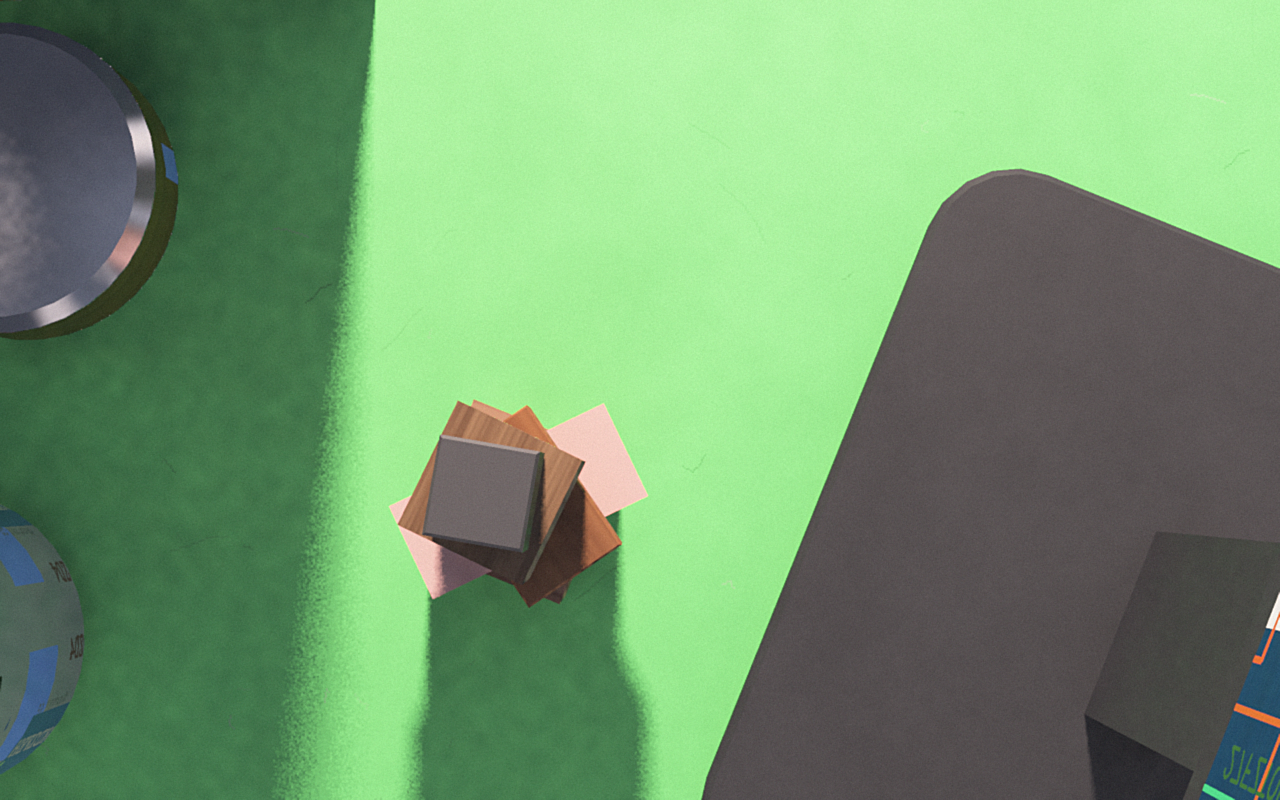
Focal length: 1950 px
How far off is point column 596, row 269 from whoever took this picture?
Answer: 55.9 centimeters
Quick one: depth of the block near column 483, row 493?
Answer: 41.1 centimeters
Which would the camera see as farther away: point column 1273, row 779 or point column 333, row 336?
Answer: point column 333, row 336
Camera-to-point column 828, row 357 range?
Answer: 55.8 centimeters
